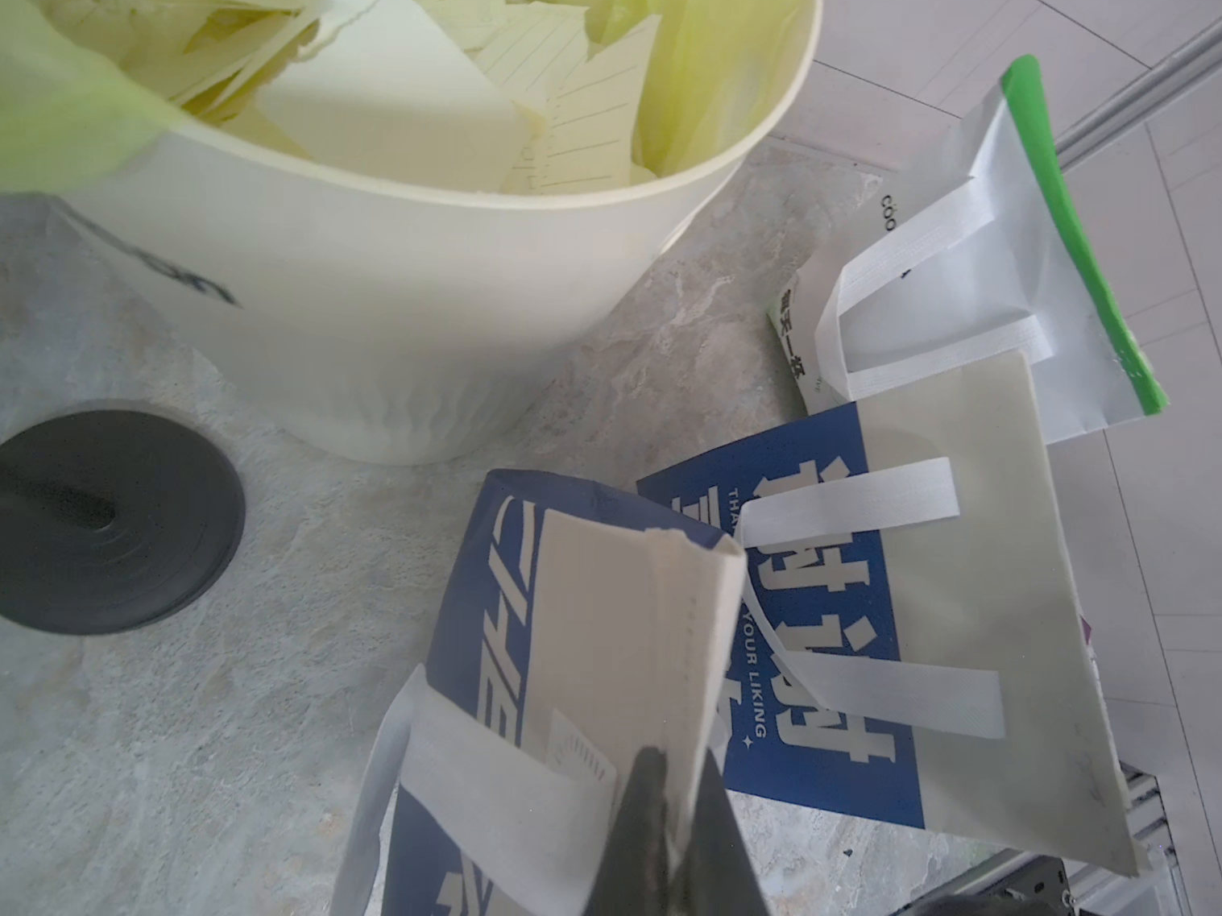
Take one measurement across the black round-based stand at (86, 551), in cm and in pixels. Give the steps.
Physical size ≈ 10.7 cm
Opposite edges: (79, 414), (91, 633)
Size in pixels = √((91 − 79)² + (633 − 414)²) = 219 px
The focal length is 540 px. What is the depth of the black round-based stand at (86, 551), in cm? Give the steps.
Depth = focal length × physical size ÷ size in pixels = 540 × 10.7 ÷ 219 = 26.4 cm
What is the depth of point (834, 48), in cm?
52.5
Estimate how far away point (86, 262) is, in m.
0.311
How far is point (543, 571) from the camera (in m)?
0.131
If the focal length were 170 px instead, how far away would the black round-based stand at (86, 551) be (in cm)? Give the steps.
Depth = focal length × physical size ÷ size in pixels = 170 × 10.7 ÷ 219 = 8.3 cm
